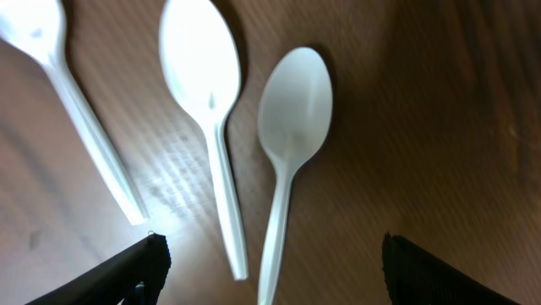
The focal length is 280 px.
Q: Along the line the hand is pointing, how far ahead of the fingertips does the white spoon at pixel (32, 18) lie?
A: Around 83 millimetres to go.
Q: Relative to my fingertips, how far to the side is the white spoon at pixel (32, 18)?
A: 121 millimetres left.
Q: Is the white spoon at pixel (32, 18) higher or lower than the gripper's aim point in the wrist camera, and by what distance?
A: It's 73 millimetres up.
